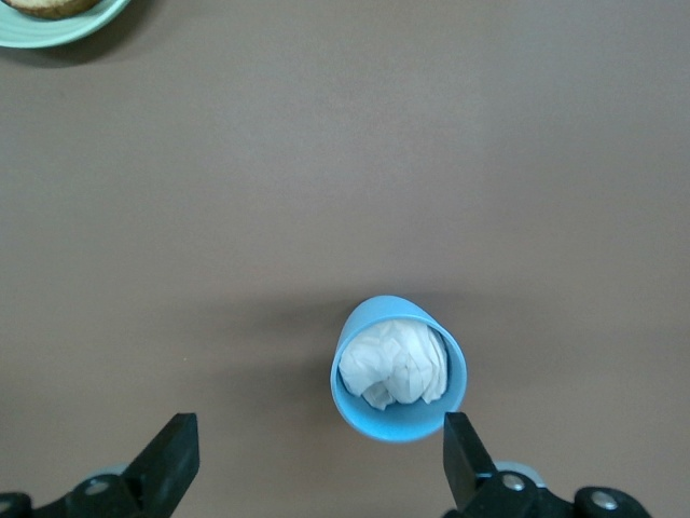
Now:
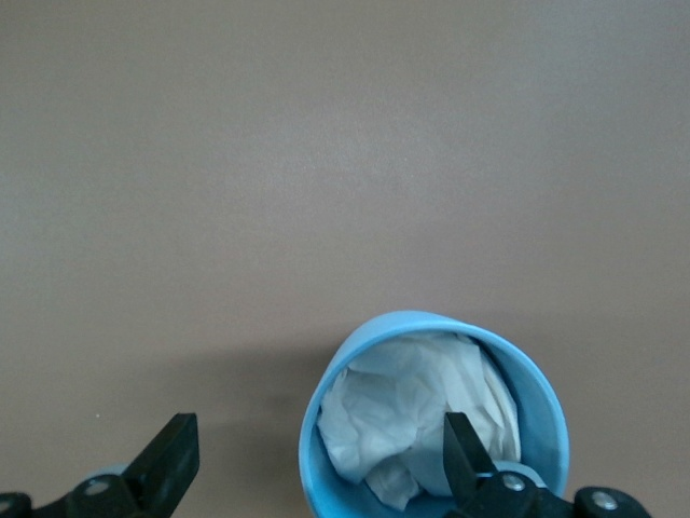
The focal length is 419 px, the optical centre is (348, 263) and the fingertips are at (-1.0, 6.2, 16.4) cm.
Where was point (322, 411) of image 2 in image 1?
[341, 359]
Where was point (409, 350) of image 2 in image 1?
[389, 323]
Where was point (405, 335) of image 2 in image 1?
[389, 318]
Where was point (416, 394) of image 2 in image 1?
[392, 348]
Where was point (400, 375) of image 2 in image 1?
[383, 337]
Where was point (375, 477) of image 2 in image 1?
[368, 393]
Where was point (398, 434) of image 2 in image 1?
[381, 370]
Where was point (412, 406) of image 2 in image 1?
[390, 354]
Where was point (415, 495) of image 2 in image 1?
[390, 403]
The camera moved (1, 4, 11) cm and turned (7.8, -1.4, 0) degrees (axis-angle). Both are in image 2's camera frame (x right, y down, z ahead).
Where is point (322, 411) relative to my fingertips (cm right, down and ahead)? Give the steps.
Match in image 1: (341, 359)
Lens distortion: small
Corrected for the turn = (341, 359) rotated by (-7.8, 1.4, 0) degrees = (351, 421)
Shift in x = 351 - 322 = 29 px
Pixels from centre = 351 - 348 = 3 px
Depth = (focal length * move right - pixels from centre * move ahead) / shift = (419 * 1 - 3 * 11) / 29 = (419 - 33) / 29 = 386 / 29 = 13.3 cm
Right of the camera = (x - centre x) * depth / focal length = (322 - 348) * 13.3 / 419 = -0.8 cm
Down from the camera = (y - centre y) * depth / focal length = (411 - 263) * 13.3 / 419 = 4.7 cm
Offset = (right, down, depth) - fingertips = (-0.8, 4.7, 13.3) - (-1.0, 6.2, 16.4) = (0.2, -1.5, -3.1) cm
Between the fingers? maybe
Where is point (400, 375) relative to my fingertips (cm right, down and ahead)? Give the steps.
Match in image 1: (383, 337)
Lens distortion: small, but the shift is too small to rely on once the turn is undone
Depth: about 15.1 cm
Right of the camera = (x - centre x) * depth / focal length = (400 - 348) * 15.1 / 419 = 1.9 cm
Down from the camera = (y - centre y) * depth / focal length = (375 - 263) * 15.1 / 419 = 4.0 cm
Offset = (right, down, depth) - fingertips = (1.9, 4.0, 15.1) - (-1.0, 6.2, 16.4) = (2.9, -2.2, -1.3) cm
Between the fingers? no
